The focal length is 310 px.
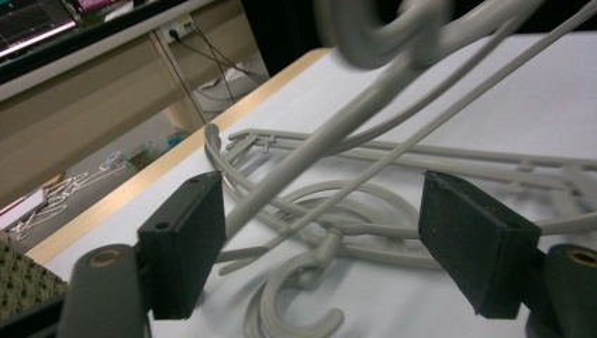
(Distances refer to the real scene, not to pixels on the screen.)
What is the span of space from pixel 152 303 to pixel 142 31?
1.565 m

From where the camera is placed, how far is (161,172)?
445mm

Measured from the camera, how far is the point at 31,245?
5.011ft

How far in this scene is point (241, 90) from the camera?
2.154m

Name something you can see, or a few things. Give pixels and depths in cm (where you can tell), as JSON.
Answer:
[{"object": "raised hanger", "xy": [338, 134]}, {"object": "hook", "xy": [271, 303], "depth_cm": 21.5}]

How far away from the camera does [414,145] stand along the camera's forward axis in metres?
0.304

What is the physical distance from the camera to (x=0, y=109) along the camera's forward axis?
1.149 metres

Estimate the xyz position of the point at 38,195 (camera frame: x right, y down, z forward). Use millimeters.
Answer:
(-1605, 160, 1869)

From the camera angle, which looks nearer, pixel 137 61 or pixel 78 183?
pixel 137 61

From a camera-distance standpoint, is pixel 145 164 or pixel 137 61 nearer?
pixel 137 61

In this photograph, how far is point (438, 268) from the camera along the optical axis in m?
0.205

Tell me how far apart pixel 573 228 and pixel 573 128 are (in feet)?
0.414

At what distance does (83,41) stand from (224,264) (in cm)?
139.8

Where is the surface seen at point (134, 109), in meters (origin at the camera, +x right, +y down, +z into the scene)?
(-0.782, -0.286, 1.448)

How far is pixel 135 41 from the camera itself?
1353 millimetres

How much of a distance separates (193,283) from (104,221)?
35.6 centimetres

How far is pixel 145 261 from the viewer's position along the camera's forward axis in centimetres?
6.9

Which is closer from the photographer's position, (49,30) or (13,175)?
(13,175)
